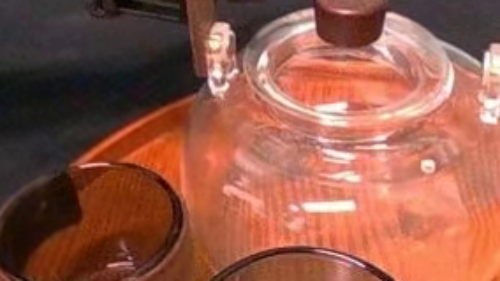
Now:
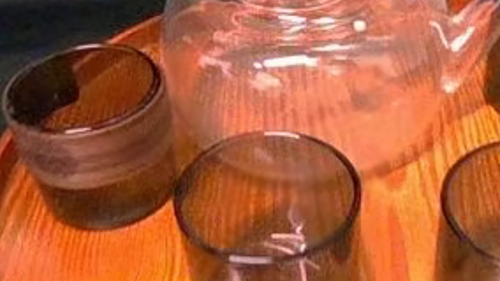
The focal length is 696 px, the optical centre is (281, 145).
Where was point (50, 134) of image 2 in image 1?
out of view
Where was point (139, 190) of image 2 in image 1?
out of view
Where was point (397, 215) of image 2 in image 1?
out of view
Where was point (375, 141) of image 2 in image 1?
out of view
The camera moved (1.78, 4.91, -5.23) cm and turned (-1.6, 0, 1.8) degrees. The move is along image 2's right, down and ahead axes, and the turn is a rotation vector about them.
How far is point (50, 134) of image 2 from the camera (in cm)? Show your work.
Same point in image 1: out of view, so can't triangulate
Estimated depth ≈ 27.9 cm
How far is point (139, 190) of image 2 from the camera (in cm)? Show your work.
Same point in image 1: out of view, so can't triangulate
Estimated depth ≈ 30.6 cm
